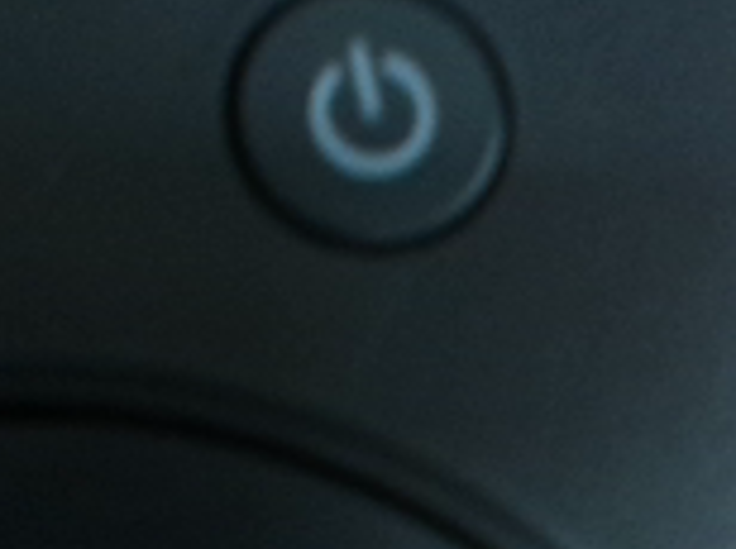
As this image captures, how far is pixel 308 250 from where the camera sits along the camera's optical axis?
0.201 ft

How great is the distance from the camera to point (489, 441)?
0.201 ft

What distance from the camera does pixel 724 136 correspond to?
6.6cm

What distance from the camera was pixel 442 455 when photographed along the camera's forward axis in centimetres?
6.1

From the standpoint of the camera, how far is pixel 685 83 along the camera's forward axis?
0.066 m

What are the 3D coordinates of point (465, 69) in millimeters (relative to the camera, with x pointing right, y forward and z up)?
(4, 64, 9)

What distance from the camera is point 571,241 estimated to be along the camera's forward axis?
6.3 cm

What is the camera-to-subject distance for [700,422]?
0.207 feet

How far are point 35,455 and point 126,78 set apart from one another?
0.053ft

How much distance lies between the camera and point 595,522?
6.1 centimetres

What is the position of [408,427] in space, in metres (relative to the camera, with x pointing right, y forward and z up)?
(0.002, 0.061, -0.006)

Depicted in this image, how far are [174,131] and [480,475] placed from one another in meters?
0.019

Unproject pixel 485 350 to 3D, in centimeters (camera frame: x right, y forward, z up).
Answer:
(0.5, 6.2, -0.3)

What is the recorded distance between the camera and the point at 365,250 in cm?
6.2

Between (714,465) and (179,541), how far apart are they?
23 millimetres

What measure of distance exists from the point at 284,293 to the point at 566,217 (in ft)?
0.042
